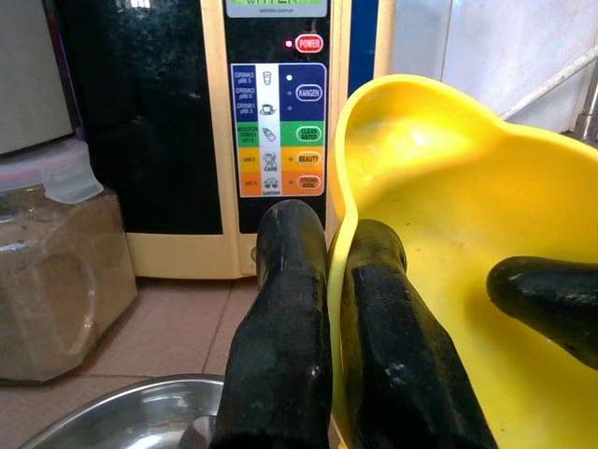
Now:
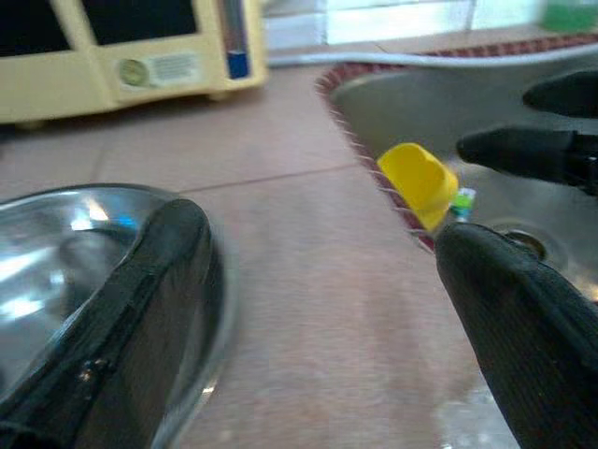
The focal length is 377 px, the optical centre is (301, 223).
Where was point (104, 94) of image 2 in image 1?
[235, 266]
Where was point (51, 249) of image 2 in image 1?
[179, 431]
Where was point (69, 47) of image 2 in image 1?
[220, 231]
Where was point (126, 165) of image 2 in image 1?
hidden
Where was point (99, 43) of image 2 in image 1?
[243, 231]
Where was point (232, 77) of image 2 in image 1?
hidden
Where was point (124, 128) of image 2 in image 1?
[241, 292]
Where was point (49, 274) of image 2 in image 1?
out of view
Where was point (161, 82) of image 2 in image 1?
hidden
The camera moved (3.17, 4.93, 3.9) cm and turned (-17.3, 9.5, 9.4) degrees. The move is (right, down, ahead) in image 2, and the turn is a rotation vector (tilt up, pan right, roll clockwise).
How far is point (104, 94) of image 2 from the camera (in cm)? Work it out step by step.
Match in image 1: (235, 266)
Lens distortion: small
Corrected for the turn = (235, 266) rotated by (17.3, -9.5, -9.4) degrees = (166, 167)
Disparity in y = 167 - 94 = 73 px
Pixels from centre = 167 - 223 = -56 px
Depth = (focal length * move down - pixels from centre * move ahead) / disparity = (377 * 4.93 - (-56) * 3.9) / 73 = (1858.61 - (-218.4)) / 73 = 2077.01 / 73 = 28.5 cm
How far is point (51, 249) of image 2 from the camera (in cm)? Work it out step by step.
Match in image 1: (179, 431)
Lens distortion: small
Corrected for the turn = (179, 431) rotated by (17.3, -9.5, -9.4) degrees = (150, 328)
Disparity in x = 150 - 51 = 99 px
Pixels from centre = 150 - 301 = -151 px
Depth = (focal length * move right - pixels from centre * move ahead) / disparity = (377 * 3.17 - (-151) * 3.9) / 99 = (1195.09 - (-588.9)) / 99 = 1783.99 / 99 = 18.0 cm
